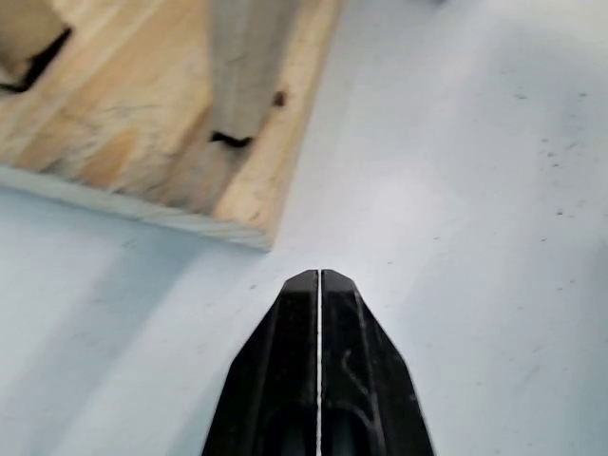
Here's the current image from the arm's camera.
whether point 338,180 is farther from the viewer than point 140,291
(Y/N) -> Y
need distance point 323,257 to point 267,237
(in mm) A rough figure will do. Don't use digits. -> Twenty-eight millimetres
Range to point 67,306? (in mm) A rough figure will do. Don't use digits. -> One hundred fifteen millimetres
